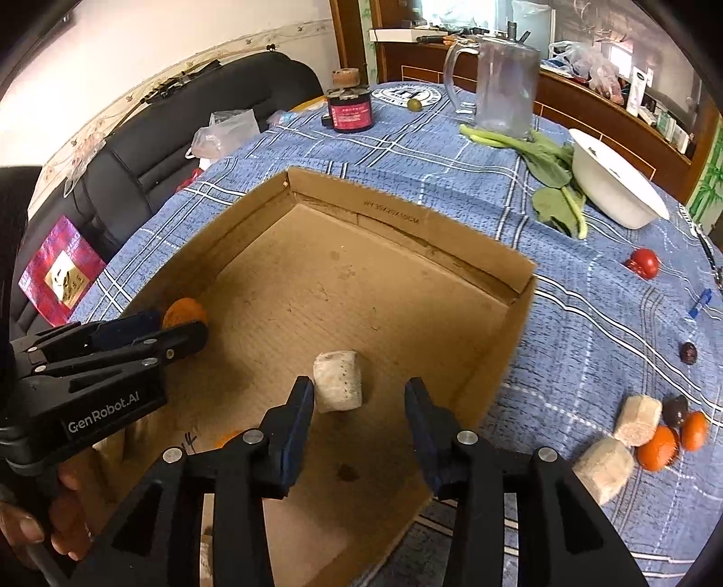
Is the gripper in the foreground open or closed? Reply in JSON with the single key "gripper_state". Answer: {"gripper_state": "open"}
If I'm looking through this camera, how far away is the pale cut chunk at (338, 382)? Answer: 4.7 inches
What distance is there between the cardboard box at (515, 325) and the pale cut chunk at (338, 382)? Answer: 3.7 inches
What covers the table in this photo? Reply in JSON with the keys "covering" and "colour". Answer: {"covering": "tablecloth", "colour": "blue"}
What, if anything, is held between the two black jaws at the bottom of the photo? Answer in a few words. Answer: Nothing is clearly held
